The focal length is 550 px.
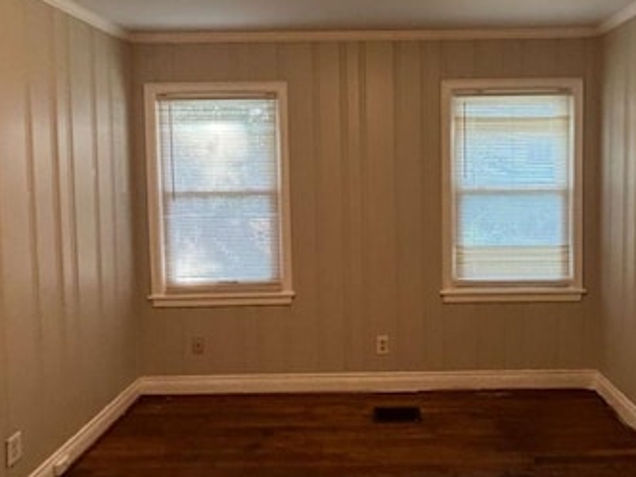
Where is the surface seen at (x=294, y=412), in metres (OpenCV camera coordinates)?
(-0.13, 1.10, 3.66)

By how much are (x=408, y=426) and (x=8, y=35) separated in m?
2.93

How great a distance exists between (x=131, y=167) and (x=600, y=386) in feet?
11.5

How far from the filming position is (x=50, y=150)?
2.93 metres

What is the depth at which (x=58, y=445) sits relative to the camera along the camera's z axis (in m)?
3.11

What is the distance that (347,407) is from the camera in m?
3.68

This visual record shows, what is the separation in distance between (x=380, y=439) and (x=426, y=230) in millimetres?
1351

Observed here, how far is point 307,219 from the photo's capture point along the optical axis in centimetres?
379

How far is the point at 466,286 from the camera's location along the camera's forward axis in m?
3.73

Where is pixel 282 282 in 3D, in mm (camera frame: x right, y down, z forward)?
(-222, 290, 3873)

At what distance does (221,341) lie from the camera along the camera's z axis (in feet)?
13.0

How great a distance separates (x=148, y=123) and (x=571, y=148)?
288 centimetres

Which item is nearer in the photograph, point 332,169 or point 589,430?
point 589,430

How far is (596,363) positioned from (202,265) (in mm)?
2814

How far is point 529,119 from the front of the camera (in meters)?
3.53

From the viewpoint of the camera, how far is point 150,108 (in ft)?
12.4

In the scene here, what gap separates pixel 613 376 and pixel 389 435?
153 cm

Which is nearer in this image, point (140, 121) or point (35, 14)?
point (35, 14)

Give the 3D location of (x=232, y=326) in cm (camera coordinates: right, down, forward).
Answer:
(-56, 59, 395)

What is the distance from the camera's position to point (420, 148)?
3625 millimetres
